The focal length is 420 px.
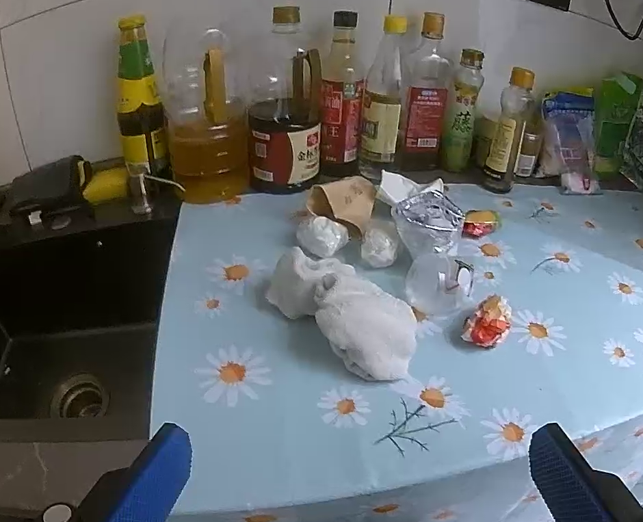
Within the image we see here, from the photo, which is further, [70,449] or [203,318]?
[203,318]

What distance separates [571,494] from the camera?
73 mm

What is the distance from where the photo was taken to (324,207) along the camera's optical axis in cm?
49.7

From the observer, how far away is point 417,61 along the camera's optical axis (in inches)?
21.69

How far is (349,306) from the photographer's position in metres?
0.333

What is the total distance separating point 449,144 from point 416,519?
20.99 inches

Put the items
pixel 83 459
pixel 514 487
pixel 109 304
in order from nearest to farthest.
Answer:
pixel 83 459
pixel 514 487
pixel 109 304

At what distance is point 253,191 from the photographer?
59.4 cm

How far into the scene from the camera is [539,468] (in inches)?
3.59

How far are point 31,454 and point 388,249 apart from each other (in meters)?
0.404

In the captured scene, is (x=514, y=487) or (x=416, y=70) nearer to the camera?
(x=514, y=487)

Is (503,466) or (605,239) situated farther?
(605,239)

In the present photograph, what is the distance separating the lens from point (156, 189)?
0.567 m

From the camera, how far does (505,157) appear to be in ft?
1.883

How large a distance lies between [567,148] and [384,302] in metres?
0.515

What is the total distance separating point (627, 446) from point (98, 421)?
55.5 centimetres

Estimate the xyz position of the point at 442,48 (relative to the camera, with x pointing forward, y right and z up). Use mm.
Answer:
(577, 177, 334)

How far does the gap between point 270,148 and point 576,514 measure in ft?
1.756

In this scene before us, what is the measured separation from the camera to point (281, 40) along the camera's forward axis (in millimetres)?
482

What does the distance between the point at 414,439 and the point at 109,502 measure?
27.6cm

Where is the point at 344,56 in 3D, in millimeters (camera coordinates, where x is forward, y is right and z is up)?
(529, 25, 280)

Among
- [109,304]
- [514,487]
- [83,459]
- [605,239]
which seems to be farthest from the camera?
[109,304]

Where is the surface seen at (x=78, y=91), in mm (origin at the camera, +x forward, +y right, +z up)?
(531, -373, 267)
